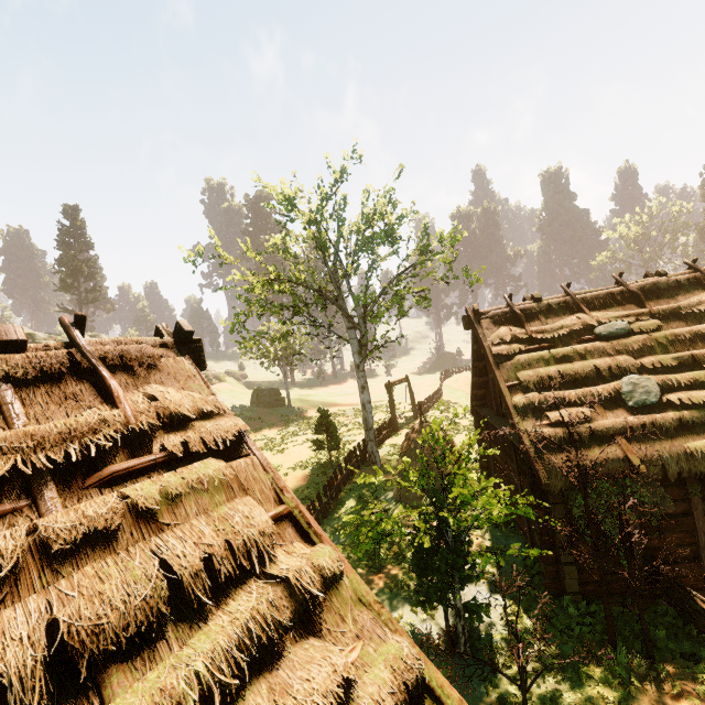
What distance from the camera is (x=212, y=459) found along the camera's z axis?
13.5 ft

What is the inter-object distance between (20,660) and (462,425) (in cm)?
2645

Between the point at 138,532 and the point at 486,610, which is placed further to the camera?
the point at 486,610

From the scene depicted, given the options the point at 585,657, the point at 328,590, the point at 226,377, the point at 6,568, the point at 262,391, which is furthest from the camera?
the point at 226,377

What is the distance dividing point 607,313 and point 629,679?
9367mm

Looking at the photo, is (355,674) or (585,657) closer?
(355,674)

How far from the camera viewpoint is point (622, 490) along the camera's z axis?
8664mm

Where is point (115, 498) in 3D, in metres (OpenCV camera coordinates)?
(-2.23, 1.37, 3.31)

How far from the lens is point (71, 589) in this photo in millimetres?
2688

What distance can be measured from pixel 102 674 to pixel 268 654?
119cm

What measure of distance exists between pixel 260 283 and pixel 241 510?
1340 centimetres

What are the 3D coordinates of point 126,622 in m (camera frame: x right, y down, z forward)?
(-1.71, 2.04, 2.66)

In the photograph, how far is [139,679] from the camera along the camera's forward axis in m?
2.56

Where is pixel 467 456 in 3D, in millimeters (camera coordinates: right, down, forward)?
(2648, 2395, 8109)

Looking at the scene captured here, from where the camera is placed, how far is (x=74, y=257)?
41.6m

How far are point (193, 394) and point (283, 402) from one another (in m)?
37.9

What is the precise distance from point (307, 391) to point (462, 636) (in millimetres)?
53537

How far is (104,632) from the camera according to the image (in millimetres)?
2566

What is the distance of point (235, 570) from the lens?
11.3 feet

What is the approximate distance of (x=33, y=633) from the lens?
2.38 metres

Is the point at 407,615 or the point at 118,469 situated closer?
the point at 118,469

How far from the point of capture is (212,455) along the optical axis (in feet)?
14.3

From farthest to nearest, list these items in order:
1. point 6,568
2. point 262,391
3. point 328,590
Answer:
point 262,391 → point 328,590 → point 6,568
